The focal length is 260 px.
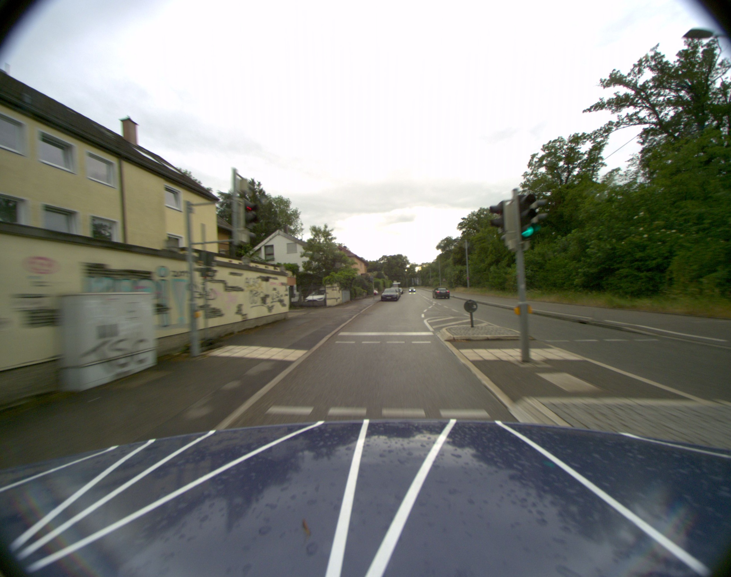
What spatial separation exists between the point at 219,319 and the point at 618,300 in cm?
1826

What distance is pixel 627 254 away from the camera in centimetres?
1351

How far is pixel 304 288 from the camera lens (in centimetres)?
2441

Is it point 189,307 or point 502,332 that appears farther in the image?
point 502,332

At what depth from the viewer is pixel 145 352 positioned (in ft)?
15.5

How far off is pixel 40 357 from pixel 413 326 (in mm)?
9673

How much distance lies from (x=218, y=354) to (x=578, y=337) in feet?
33.6

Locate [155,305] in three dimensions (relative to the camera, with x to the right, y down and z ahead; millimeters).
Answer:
(-4451, 299, 5401)

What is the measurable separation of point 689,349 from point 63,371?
1234 centimetres

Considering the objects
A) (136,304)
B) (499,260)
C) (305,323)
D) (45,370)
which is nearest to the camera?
(45,370)

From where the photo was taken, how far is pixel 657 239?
43.1 feet

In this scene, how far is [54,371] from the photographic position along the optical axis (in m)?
3.77

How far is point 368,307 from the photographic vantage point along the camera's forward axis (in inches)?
793

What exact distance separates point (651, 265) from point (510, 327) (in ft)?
29.2

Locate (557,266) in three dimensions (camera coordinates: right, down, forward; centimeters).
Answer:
(1479, -190, 1994)

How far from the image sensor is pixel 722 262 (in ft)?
30.8

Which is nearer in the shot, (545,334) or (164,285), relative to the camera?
(164,285)

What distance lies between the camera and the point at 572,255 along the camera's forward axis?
16909 millimetres

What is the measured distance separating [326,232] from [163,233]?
1618 centimetres

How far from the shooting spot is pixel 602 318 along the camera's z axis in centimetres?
1032

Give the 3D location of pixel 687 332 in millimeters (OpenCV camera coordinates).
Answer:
(9083, 1167, 7271)

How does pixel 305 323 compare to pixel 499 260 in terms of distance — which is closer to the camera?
pixel 305 323

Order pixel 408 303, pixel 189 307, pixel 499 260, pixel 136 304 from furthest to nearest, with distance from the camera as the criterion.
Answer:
pixel 499 260
pixel 408 303
pixel 189 307
pixel 136 304
